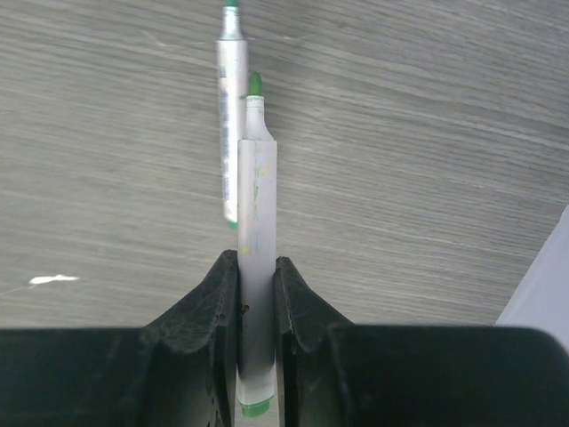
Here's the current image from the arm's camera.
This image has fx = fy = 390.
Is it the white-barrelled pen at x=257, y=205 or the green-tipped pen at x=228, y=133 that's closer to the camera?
the white-barrelled pen
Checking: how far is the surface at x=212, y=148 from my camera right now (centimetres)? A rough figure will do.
19 cm
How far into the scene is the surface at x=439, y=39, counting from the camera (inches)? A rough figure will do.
7 in
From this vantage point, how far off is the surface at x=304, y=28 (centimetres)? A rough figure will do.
17 cm
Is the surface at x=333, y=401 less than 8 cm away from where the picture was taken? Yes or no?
yes
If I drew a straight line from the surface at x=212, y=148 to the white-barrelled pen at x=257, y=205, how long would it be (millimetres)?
88 mm
